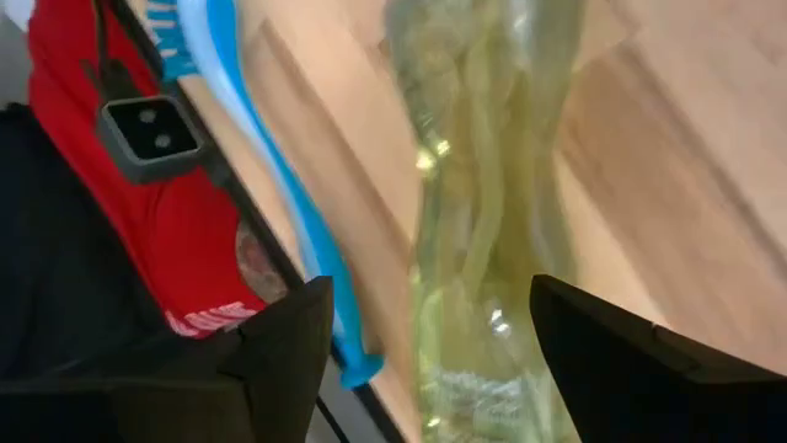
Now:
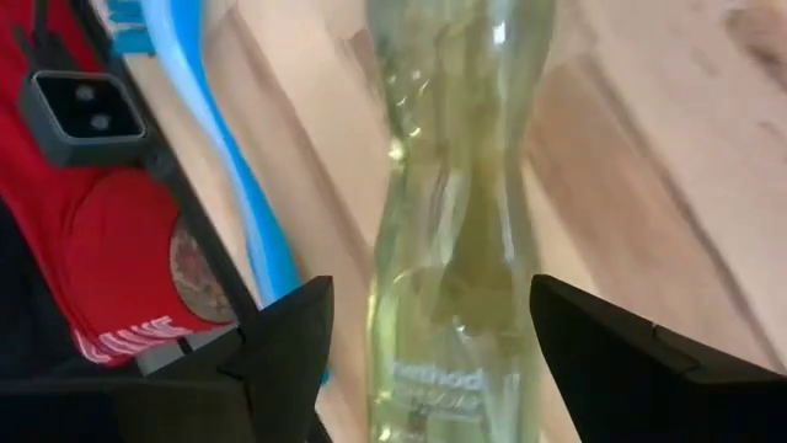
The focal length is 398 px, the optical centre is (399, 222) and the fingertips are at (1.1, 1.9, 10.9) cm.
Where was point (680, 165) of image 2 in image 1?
[735, 162]
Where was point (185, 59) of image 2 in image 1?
[227, 76]
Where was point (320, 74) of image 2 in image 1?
[353, 84]
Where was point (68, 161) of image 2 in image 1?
[141, 180]
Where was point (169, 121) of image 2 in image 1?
[220, 132]
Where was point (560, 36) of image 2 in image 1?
[592, 30]
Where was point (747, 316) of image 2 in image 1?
out of view
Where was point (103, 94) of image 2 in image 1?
[162, 113]
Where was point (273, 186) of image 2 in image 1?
[318, 188]
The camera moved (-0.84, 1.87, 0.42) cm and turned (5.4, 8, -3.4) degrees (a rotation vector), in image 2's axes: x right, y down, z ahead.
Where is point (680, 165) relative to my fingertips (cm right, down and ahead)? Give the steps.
Match in image 1: (735, 162)
Lens distortion: small
Corrected for the turn = (735, 162) rotated by (-5.4, -8, 3.4) degrees = (649, 220)
Shift in y = 220 - 165 = 55 px
Pixels from centre = 220 - 222 = -2 px
Depth = (focal length * move down - pixels from centre * move ahead) / shift = (398 * 1.87 - (-2) * 0.42) / 55 = (744.26 - (-0.84)) / 55 = 745.1 / 55 = 13.5 cm
Right of the camera = (x - centre x) * depth / focal length = (680 - 399) * 13.5 / 398 = 9.5 cm
Down from the camera = (y - centre y) * depth / focal length = (165 - 222) * 13.5 / 398 = -1.9 cm
Offset = (right, down, depth) - fingertips = (9.5, -1.9, 13.5) - (1.1, 1.9, 10.9) = (8.4, -3.8, 2.6) cm
Would the fingertips close on that exact spot? no
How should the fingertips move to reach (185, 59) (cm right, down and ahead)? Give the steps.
Match in image 1: (227, 76)
Lens distortion: small
Corrected for the turn = (227, 76) rotated by (-5.4, -8, 3.4) degrees = (172, 97)
Shift in y = 97 - 59 = 38 px
Pixels from centre = 97 - 222 = -125 px
Depth = (focal length * move down - pixels from centre * move ahead) / shift = (398 * 1.87 - (-125) * 0.42) / 38 = (744.26 - (-52.5)) / 38 = 796.76 / 38 = 21.0 cm
Right of the camera ≈ -11.5 cm
Down from the camera ≈ -8.7 cm
Offset = (right, down, depth) - fingertips = (-11.5, -8.7, 21.0) - (1.1, 1.9, 10.9) = (-12.6, -10.6, 10.1) cm
Would the fingertips close on that exact spot? no
